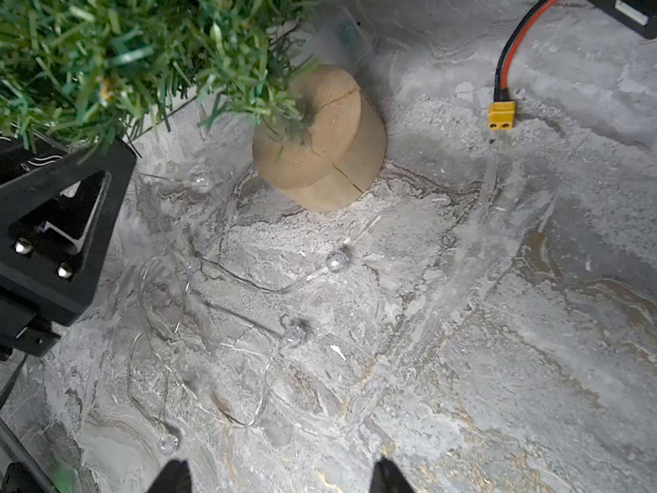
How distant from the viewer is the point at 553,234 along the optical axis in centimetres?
25.3

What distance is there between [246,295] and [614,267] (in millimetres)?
259

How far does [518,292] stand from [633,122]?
109 millimetres

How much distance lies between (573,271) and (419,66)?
17.9 cm

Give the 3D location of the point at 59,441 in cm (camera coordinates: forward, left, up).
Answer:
(43.1, 31.5, -21.2)

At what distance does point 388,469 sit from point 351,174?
225mm

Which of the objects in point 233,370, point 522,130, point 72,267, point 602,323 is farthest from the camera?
point 233,370

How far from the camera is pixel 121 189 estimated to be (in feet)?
0.662

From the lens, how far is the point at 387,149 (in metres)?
0.320

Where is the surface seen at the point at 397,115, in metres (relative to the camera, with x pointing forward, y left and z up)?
(0.324, -0.051, 0.095)

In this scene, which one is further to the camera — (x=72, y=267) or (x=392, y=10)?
(x=392, y=10)

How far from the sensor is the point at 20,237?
181mm

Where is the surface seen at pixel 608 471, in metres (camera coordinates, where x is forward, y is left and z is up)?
(0.215, -0.138, -0.105)

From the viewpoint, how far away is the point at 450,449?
0.248 metres

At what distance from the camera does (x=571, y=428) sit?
22.5 centimetres

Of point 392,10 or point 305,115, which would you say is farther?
point 392,10

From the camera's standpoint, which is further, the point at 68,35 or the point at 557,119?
the point at 557,119

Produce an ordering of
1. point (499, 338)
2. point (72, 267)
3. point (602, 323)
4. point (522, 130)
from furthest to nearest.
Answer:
point (522, 130) > point (499, 338) > point (602, 323) > point (72, 267)

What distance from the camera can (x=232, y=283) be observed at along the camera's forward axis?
0.363 meters

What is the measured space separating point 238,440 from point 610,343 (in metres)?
0.260

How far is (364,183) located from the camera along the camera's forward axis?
31.1 centimetres

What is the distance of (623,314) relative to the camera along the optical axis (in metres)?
0.228

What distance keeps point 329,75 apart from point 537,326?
0.208 meters
